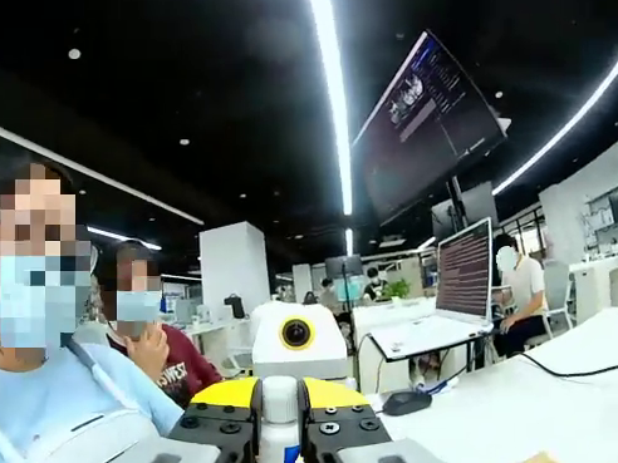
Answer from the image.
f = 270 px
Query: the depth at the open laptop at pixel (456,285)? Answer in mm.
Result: Maybe 650 mm.
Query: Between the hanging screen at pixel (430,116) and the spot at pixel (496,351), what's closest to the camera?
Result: Going with the hanging screen at pixel (430,116).
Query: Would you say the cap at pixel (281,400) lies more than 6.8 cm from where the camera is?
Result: yes
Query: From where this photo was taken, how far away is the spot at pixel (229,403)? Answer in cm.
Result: 7.3 cm or so.
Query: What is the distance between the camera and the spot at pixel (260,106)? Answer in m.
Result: Looks like 2.377 m.
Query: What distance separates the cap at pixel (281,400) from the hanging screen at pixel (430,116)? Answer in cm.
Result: About 71.3 cm, straight-line.
